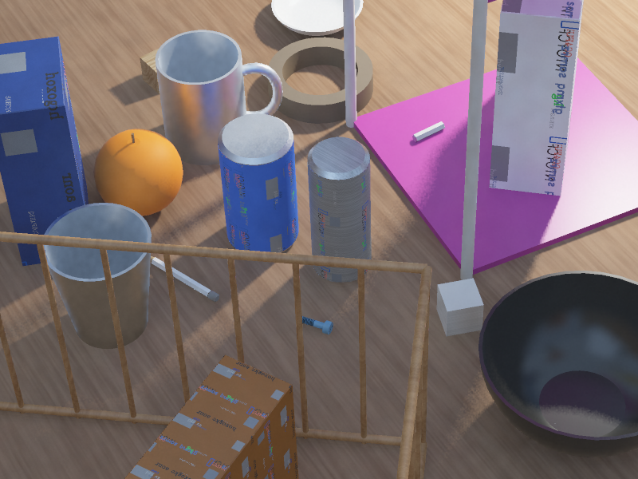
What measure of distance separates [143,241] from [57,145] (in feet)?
0.360

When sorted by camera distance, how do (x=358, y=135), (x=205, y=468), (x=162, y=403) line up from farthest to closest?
1. (x=358, y=135)
2. (x=162, y=403)
3. (x=205, y=468)

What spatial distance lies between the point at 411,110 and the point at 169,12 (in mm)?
308

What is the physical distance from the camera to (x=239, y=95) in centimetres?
149.9

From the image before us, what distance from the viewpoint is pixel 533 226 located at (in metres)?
1.449

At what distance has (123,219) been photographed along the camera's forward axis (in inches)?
53.36

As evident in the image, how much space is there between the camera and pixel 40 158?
4.448 ft

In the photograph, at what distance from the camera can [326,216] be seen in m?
1.356

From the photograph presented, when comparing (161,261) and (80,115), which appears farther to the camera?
(80,115)

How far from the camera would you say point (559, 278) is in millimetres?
1321

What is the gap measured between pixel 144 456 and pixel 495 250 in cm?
45.1

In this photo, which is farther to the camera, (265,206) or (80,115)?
(80,115)

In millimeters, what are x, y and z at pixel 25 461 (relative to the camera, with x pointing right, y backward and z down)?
(-239, -1289, 181)

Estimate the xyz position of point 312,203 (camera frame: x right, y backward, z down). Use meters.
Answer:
(-0.006, -1.361, -0.031)

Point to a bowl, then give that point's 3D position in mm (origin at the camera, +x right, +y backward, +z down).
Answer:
(313,15), at (-6, -1683, -237)

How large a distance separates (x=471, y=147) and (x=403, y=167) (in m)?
0.217

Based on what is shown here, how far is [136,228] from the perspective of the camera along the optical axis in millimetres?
1350

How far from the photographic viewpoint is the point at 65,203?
4.583 ft
